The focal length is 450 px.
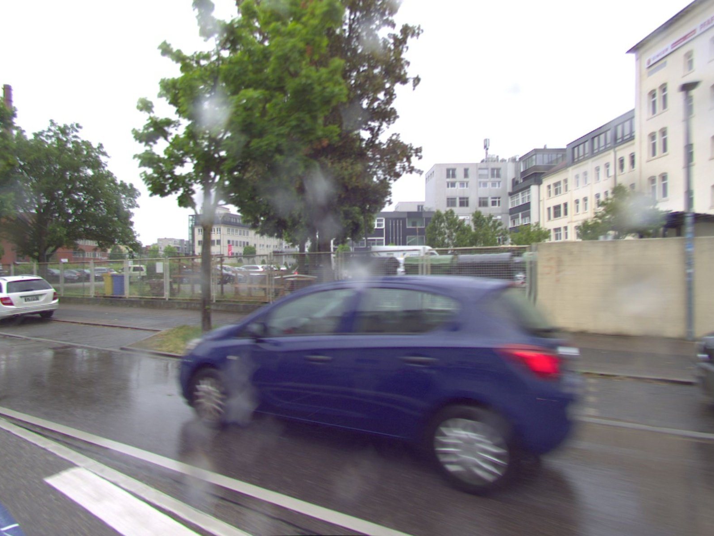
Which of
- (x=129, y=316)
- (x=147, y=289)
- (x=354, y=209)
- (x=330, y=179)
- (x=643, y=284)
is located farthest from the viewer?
(x=354, y=209)

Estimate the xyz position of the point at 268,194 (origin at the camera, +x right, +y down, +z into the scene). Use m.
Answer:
(-2.15, -1.72, 10.65)

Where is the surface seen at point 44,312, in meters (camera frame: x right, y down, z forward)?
(-9.93, 1.36, 13.47)

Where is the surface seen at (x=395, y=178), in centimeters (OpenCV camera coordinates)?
(130, -301, 1560)

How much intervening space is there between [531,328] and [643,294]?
6.39 meters

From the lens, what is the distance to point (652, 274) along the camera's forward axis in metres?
9.07

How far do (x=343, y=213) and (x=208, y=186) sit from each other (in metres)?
11.0

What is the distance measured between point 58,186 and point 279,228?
1290 cm

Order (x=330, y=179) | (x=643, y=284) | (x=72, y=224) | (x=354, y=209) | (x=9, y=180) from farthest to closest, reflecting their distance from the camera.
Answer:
(x=72, y=224) > (x=9, y=180) > (x=354, y=209) > (x=330, y=179) > (x=643, y=284)

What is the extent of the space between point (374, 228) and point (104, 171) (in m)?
17.5

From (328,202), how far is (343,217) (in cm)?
399

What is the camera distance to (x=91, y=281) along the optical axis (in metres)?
18.8

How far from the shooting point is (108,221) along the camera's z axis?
2801 centimetres

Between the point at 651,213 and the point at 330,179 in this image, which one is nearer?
the point at 330,179

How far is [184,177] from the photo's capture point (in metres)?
9.60

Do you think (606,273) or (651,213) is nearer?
(606,273)

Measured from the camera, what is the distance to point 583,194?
2575 inches

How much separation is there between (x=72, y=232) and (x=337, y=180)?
71.4 feet

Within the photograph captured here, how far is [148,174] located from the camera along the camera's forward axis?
931 centimetres

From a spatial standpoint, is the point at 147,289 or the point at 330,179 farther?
the point at 147,289

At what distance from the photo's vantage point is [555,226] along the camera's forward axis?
73646 mm

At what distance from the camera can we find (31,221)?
81.5 ft

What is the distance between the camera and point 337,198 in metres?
16.1
